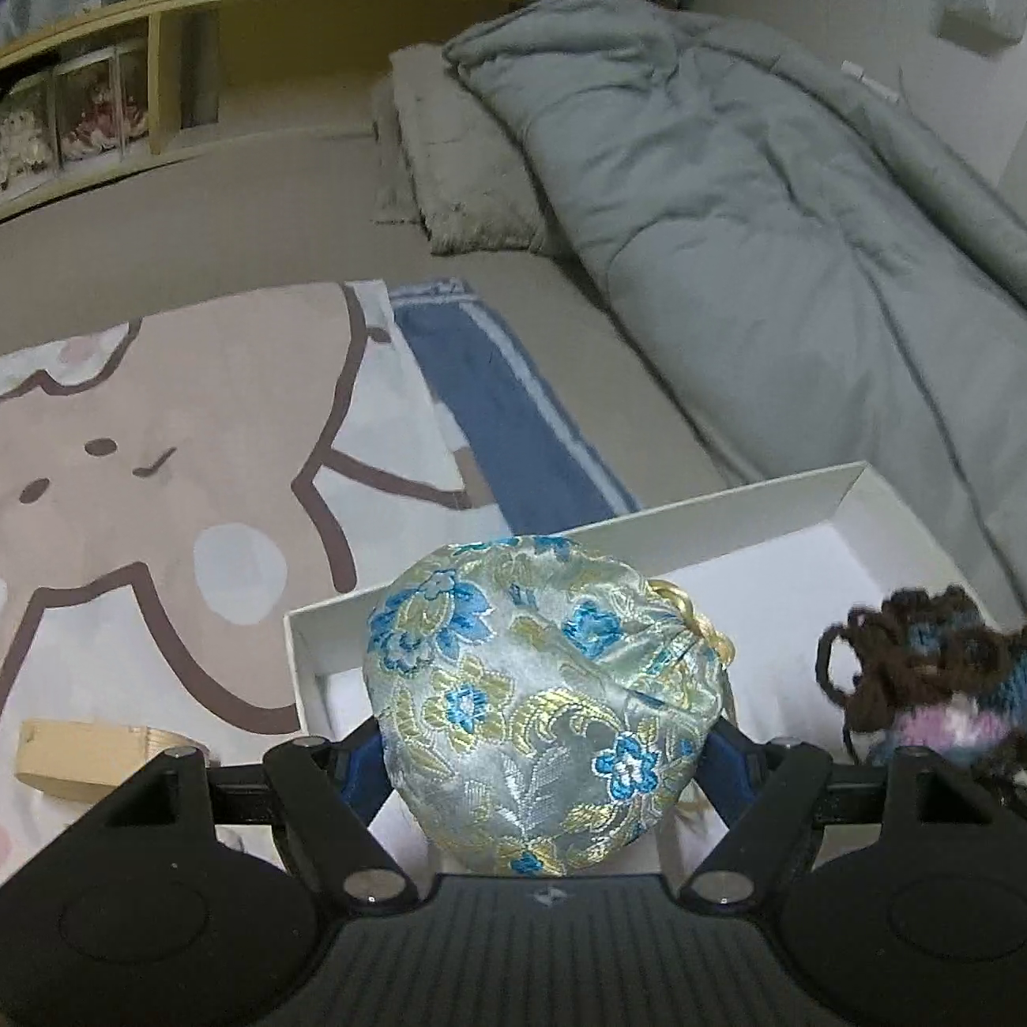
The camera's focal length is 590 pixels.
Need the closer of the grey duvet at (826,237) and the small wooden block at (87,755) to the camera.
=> Looking at the grey duvet at (826,237) and the small wooden block at (87,755), the camera sits closer to the small wooden block.
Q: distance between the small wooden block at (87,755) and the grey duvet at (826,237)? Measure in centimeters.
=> The 3D distance between the small wooden block at (87,755) and the grey duvet at (826,237) comes to 57.9 centimeters.
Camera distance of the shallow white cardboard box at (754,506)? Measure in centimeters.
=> The shallow white cardboard box at (754,506) is at a depth of 28.3 centimeters.
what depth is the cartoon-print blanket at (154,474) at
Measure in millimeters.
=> Along the camera's viewing axis, the cartoon-print blanket at (154,474) is 272 millimeters out.
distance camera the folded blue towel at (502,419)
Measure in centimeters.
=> Seen from the camera, the folded blue towel at (502,419) lies at a depth of 33.8 centimeters.
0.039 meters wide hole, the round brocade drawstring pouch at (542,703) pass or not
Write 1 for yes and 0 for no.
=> 0
